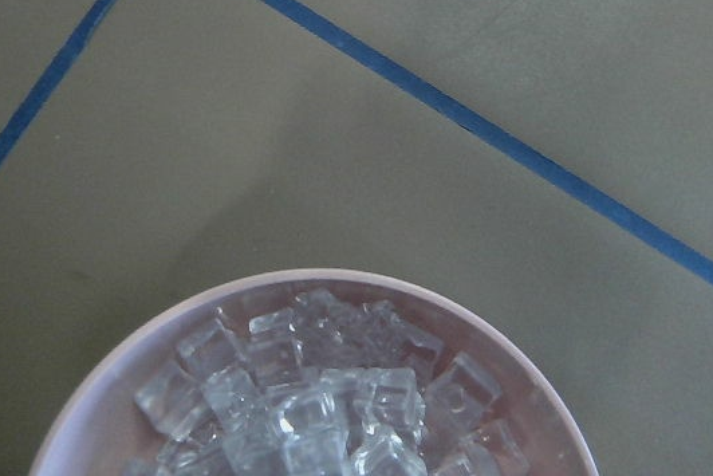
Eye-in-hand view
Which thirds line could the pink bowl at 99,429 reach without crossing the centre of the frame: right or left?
Left
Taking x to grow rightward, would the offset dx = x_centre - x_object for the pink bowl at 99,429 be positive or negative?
Positive
